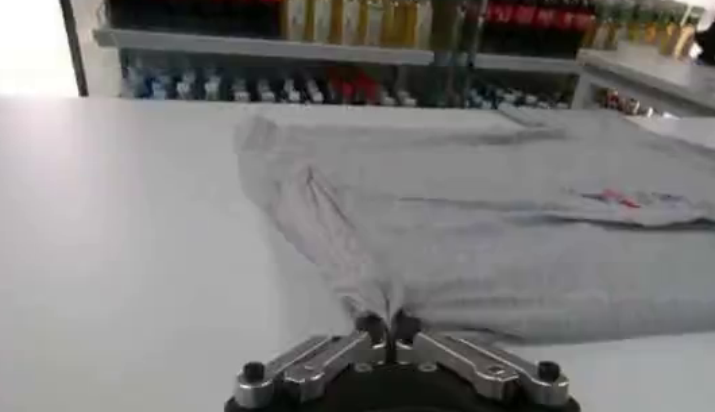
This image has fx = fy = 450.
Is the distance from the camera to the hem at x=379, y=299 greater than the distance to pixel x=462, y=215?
Nope.
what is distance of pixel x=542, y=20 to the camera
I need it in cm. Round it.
Approx. 136 centimeters.
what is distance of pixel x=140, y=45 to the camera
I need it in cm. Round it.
Approx. 110 centimeters.
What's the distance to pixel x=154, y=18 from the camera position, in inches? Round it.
Approx. 44 inches.
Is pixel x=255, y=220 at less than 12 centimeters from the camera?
Nope.
